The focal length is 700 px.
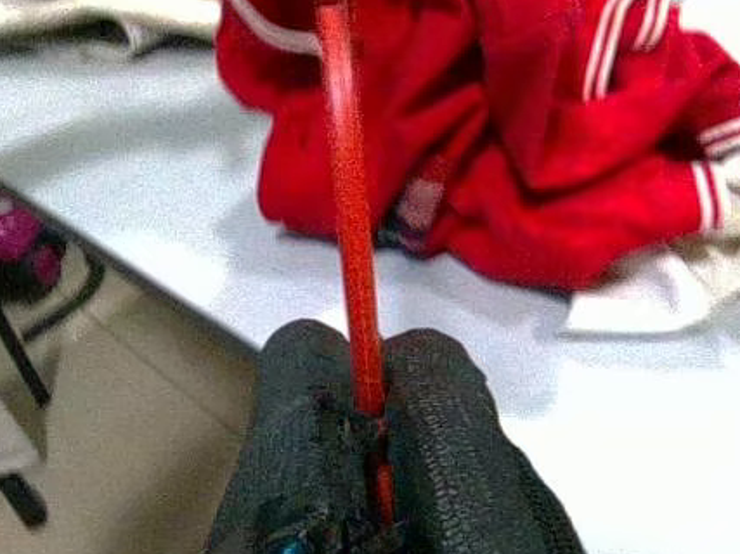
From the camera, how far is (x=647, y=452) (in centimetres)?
23.6

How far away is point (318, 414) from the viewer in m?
0.070

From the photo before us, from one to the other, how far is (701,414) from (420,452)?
0.212 m

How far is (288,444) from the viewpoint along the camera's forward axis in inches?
2.60

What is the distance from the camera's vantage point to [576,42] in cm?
28.7

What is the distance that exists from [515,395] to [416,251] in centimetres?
8.3

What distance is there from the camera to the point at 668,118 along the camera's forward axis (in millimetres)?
265

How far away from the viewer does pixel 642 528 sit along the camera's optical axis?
0.216 meters

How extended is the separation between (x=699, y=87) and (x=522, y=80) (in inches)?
2.79

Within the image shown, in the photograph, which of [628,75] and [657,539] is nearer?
[657,539]

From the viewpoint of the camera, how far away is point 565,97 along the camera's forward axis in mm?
280

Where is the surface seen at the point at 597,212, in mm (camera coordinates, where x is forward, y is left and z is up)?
(260, -81, 23)

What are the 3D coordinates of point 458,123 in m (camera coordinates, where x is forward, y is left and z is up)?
(0.279, -0.034, 0.059)

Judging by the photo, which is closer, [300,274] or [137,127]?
[300,274]

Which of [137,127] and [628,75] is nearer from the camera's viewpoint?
[628,75]

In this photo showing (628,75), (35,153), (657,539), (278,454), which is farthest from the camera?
(35,153)

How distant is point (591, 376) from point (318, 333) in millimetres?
196

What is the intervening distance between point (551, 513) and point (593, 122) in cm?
22.8

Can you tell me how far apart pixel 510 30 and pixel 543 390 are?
12.5 centimetres

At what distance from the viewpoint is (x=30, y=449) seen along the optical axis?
1026 mm

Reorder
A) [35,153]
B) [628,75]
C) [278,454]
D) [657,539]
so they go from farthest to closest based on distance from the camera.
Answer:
1. [35,153]
2. [628,75]
3. [657,539]
4. [278,454]

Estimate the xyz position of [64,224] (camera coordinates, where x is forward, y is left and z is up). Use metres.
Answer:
(0.378, 0.166, 0.029)

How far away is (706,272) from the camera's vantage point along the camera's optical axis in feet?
0.908
